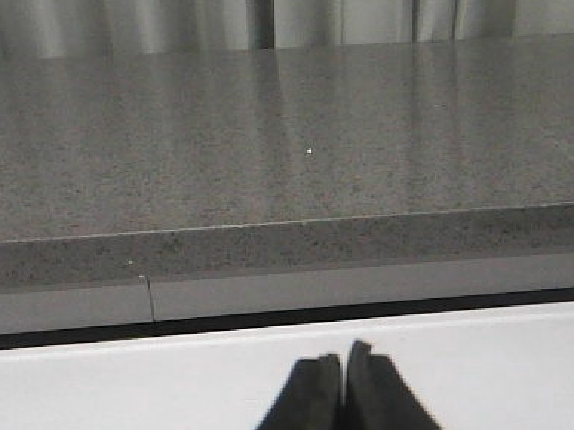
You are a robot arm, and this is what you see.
Nearer to camera: pixel (411, 294), or pixel (227, 28)?
Answer: pixel (411, 294)
What depth would a depth sensor at the camera report for pixel (496, 215)?
Answer: about 55.6 cm
distance camera pixel (220, 404)
Answer: about 51.0 cm
quick check: pixel (516, 28) or pixel (450, 273) closer to cam?
Answer: pixel (450, 273)
How far does the camera sit from pixel (220, 347)?
Answer: about 57.1 cm
How far is pixel (496, 215) to pixel (411, 294)?
Answer: about 9.5 cm
